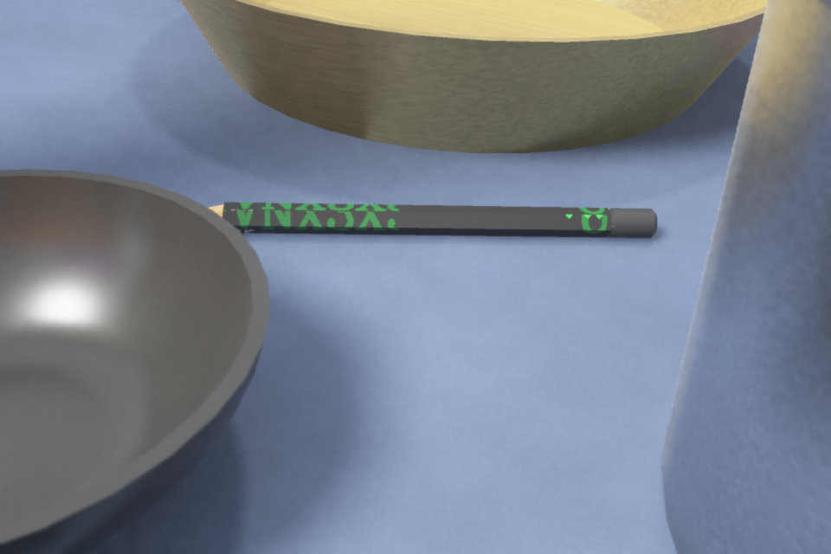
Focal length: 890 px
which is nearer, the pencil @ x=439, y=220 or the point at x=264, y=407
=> the point at x=264, y=407
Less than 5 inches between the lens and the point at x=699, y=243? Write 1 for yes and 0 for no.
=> 0
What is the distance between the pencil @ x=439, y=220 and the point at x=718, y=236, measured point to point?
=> 4.0 inches
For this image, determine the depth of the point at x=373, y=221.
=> 9.2 inches
